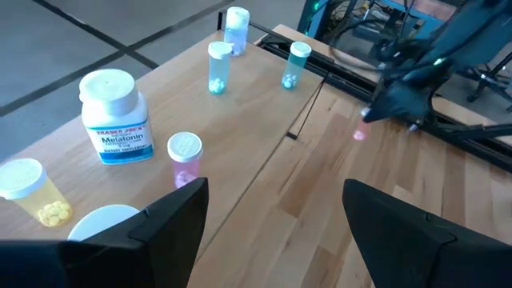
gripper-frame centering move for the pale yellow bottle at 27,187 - Left: 15.6 cm, down: 2.4 cm.
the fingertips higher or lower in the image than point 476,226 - Higher.
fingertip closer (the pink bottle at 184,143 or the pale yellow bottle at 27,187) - The pink bottle.
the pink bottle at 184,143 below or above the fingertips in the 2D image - Above.
